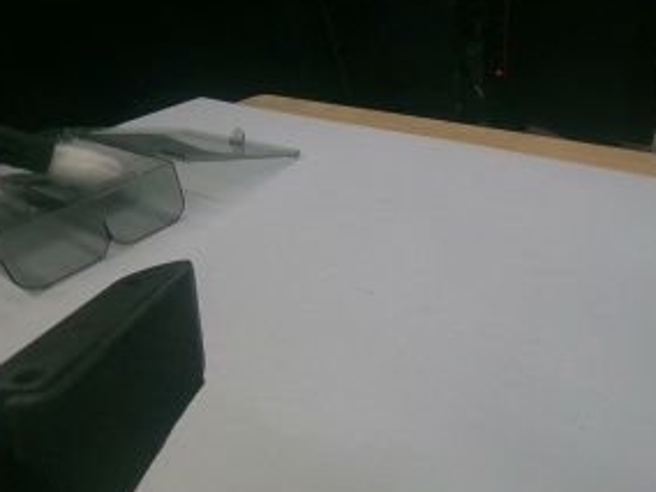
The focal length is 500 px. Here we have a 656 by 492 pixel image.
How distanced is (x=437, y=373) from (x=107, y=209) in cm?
24.6

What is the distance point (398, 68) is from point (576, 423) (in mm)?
1670

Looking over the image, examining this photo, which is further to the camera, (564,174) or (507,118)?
(507,118)

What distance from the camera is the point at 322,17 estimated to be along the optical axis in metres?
1.478

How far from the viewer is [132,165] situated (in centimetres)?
41.9

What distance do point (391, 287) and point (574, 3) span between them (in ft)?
5.924

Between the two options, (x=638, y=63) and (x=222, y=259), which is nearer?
(x=222, y=259)

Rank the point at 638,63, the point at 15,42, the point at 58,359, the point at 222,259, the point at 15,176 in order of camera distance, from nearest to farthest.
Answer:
1. the point at 58,359
2. the point at 222,259
3. the point at 15,176
4. the point at 15,42
5. the point at 638,63

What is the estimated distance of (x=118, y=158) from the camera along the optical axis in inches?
16.88

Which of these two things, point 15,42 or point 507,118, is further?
point 507,118

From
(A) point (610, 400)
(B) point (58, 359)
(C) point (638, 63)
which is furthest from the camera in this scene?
(C) point (638, 63)

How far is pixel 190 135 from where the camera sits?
1.886 feet

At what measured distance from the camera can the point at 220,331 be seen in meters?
0.274

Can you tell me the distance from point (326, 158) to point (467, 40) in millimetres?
1677

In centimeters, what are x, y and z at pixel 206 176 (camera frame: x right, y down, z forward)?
(-10.7, -6.2, 46.5)

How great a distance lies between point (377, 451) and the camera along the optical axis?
19.6 centimetres

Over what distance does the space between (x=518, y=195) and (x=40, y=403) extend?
35.6cm

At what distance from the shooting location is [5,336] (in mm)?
297

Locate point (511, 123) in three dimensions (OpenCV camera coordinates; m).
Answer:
(0.786, -0.524, 2.070)

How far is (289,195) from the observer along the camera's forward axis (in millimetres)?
408

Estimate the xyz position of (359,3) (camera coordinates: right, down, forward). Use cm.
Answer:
(9.9, -75.0, 154.2)

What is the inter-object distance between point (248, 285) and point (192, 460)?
118 millimetres

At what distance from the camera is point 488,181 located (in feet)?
1.265
